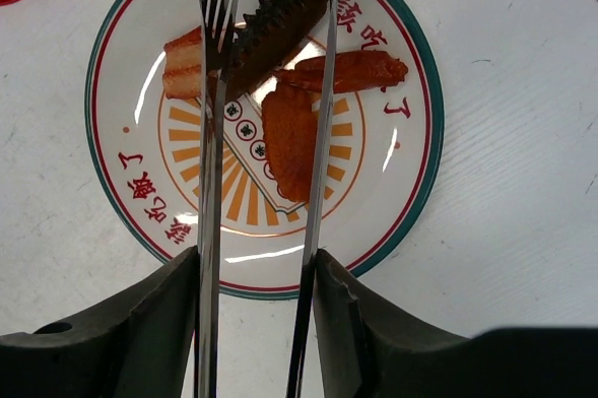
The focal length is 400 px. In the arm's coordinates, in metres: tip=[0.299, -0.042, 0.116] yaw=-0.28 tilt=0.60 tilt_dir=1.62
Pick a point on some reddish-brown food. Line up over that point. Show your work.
Reddish-brown food: at (289, 122)
Spot straight below the gripper: (296, 196)
Gap right in the image ≈ -0.003 m
Gap up in the image ≈ 0.043 m
Image right, in the arm's axes = (cos(yaw), sin(yaw)) = (cos(-0.28), sin(-0.28)) = (0.961, -0.276)
Image up, in the arm's axes = (-sin(yaw), cos(yaw)) = (0.276, 0.961)
Move = gap right × image right + gap up × image up = -0.003 × (0.961, -0.276) + 0.043 × (0.276, 0.961) = (0.009, 0.042) m
Target = tip + move = (0.299, -0.042) + (0.009, 0.042) = (0.308, 0.000) m
Length of the move = √(0.009² + 0.042²) = 0.043 m
Lined up to begin with (within 0.02 m)? 0.043 ≥ 0.02, so no
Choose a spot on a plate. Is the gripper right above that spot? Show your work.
Plate: at (387, 131)
Spot straight below the gripper: (296, 196)
Gap right in the image ≈ 0.048 m
Gap up in the image ≈ 0.038 m
Image right, in the arm's axes = (cos(yaw), sin(yaw)) = (cos(-0.28), sin(-0.28)) = (0.961, -0.276)
Image up, in the arm's axes = (-sin(yaw), cos(yaw)) = (0.276, 0.961)
Move = gap right × image right + gap up × image up = 0.048 × (0.961, -0.276) + 0.038 × (0.276, 0.961) = (0.057, 0.023) m
Target = tip + move = (0.299, -0.042) + (0.057, 0.023) = (0.356, -0.019) m
Length of the move = √(0.057² + 0.023²) = 0.061 m
Lined up (within 0.02 m)? 0.061 ≥ 0.02, so no
